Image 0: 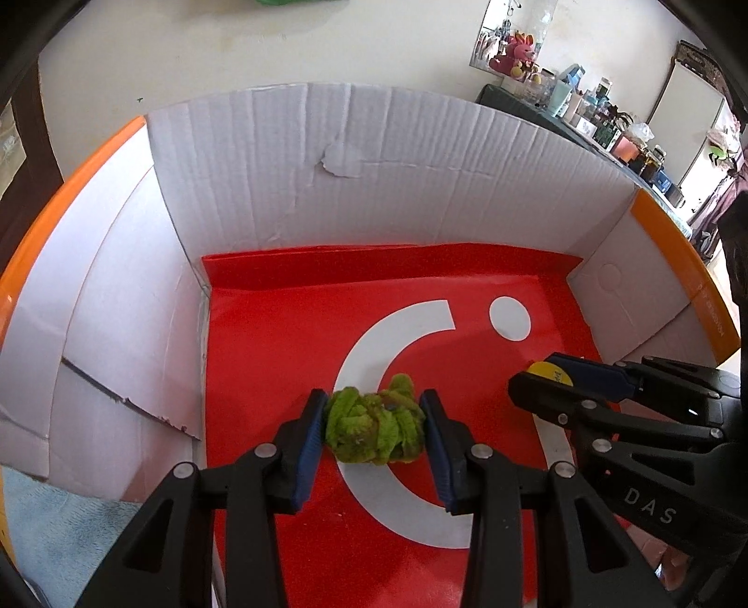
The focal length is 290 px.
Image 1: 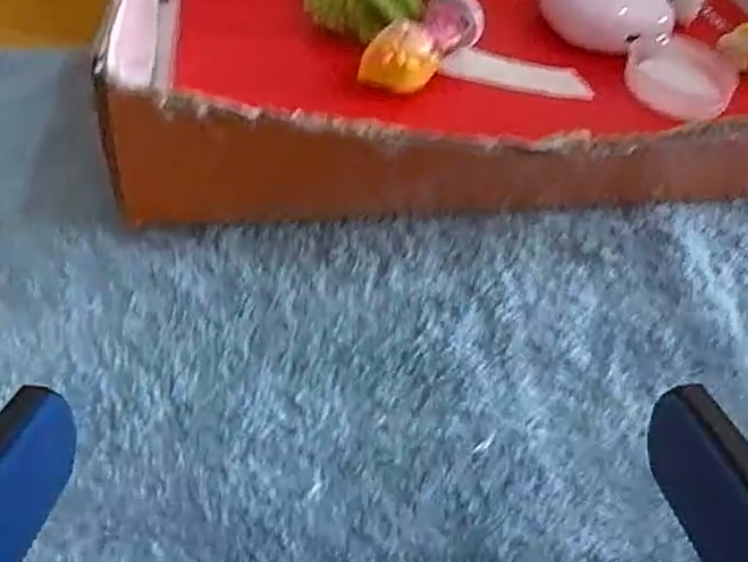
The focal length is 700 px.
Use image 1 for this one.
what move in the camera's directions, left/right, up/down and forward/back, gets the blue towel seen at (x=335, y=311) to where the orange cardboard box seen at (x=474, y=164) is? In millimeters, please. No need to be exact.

right 30, up 33, back 10

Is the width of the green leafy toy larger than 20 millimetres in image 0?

yes

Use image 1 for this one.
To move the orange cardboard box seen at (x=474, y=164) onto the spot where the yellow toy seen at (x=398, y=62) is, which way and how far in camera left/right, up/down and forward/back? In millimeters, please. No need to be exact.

left 13, up 31, forward 50

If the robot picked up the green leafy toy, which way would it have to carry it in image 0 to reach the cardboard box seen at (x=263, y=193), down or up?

up

